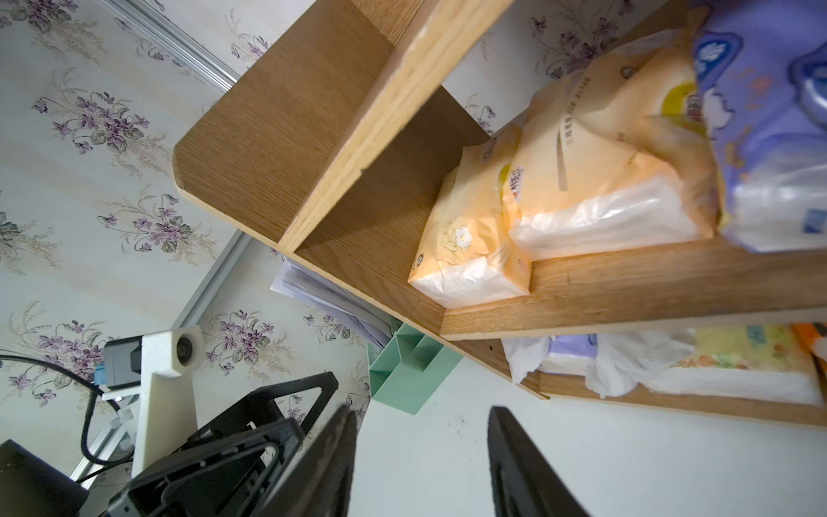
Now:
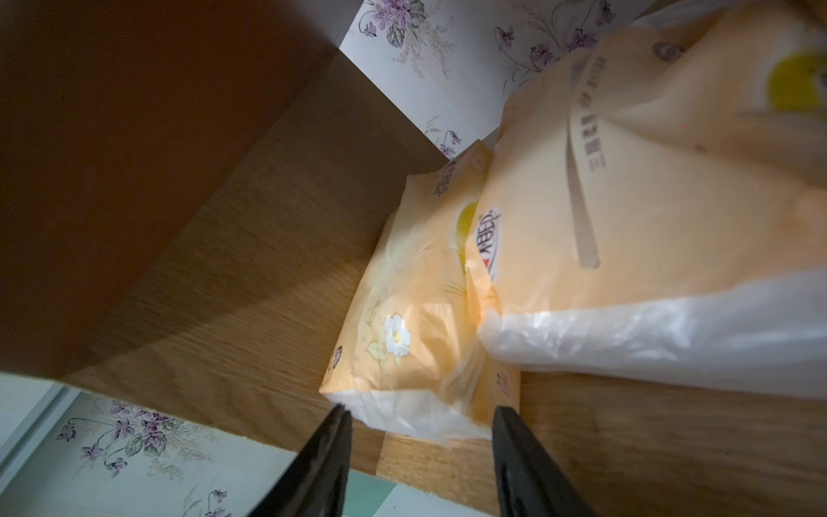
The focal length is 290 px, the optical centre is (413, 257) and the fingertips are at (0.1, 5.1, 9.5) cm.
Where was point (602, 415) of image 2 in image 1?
[572, 274]
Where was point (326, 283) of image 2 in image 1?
[407, 219]
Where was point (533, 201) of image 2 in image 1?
[540, 161]
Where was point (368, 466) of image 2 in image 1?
[435, 330]
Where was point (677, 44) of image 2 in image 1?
[635, 67]
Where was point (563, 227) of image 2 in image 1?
[553, 173]
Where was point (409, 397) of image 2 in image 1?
[472, 264]
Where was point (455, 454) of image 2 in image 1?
[491, 311]
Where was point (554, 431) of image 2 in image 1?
[548, 286]
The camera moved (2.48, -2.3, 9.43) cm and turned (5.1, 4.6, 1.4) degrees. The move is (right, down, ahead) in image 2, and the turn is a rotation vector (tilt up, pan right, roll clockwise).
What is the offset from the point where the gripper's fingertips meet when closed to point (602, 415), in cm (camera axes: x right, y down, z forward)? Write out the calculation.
Match in image 1: (572, 274)
Lens distortion: small
Without the rotation = (572, 274) rotated by (-5.1, -4.6, -1.4) degrees = (545, 295)
Disparity in y = 295 − 415 = -120 px
Pixels from centre = 295 − 257 = 38 px
Depth = (focal length × move down − pixels from centre × move ahead) ÷ disparity = (290 × (-2.3) − 38 × 9.43) ÷ (-120) = (-667 − 358.34) ÷ (-120) = -1025.34 ÷ (-120) = 8.5 cm
Right of the camera ≈ 5.5 cm
Down from the camera ≈ 4.3 cm
From the fingertips = (right, down, depth) − fingertips = (5.5, 4.3, 8.5) − (0.1, 5.1, 9.5) = (5.4, -0.8, -1.0) cm
Between the fingers? no
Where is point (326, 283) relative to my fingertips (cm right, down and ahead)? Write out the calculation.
Match in image 1: (407, 219)
Lens distortion: small
Without the rotation = (407, 219) rotated by (-5.1, -4.6, -1.4) degrees = (383, 245)
Disparity in x = 383 − 326 = 57 px
Pixels from centre = 383 − 413 = -30 px
Depth = (focal length × move right − pixels from centre × move ahead) ÷ disparity = (290 × 2.48 − (-30) × 9.43) ÷ 57 = (719.2 − (-282.9)) ÷ 57 = 1002.1 ÷ 57 = 17.6 cm
Right of the camera = (x − centre x) × depth ÷ focal length = (326 − 413) × 17.6 ÷ 290 = -5.3 cm
Down from the camera = (y − centre y) × depth ÷ focal length = (283 − 257) × 17.6 ÷ 290 = 1.6 cm
From the fingertips = (right, down, depth) − fingertips = (-5.3, 1.6, 17.6) − (0.1, 5.1, 9.5) = (-5.4, -3.5, 8.1) cm
Between the fingers? no
